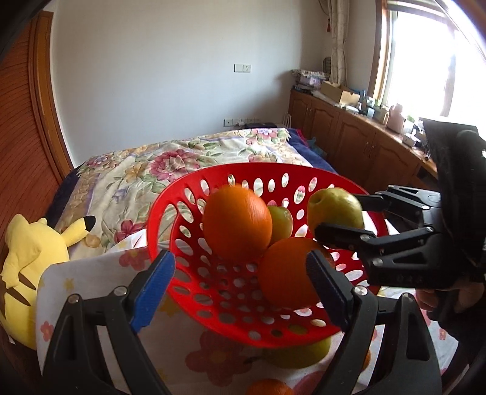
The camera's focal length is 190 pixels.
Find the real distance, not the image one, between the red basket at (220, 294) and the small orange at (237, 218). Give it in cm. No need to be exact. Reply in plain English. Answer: The red basket at (220, 294) and the small orange at (237, 218) are 8 centimeters apart.
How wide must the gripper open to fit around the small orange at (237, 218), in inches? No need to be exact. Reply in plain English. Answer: A gripper closing on the small orange at (237, 218) needs an opening of about 3 inches.
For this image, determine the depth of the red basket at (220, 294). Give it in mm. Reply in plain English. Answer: The distance between the lens and the red basket at (220, 294) is 175 millimeters.
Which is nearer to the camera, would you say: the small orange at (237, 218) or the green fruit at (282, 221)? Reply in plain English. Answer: The small orange at (237, 218) and the green fruit at (282, 221) differ in depth, and the closer of them is the small orange.
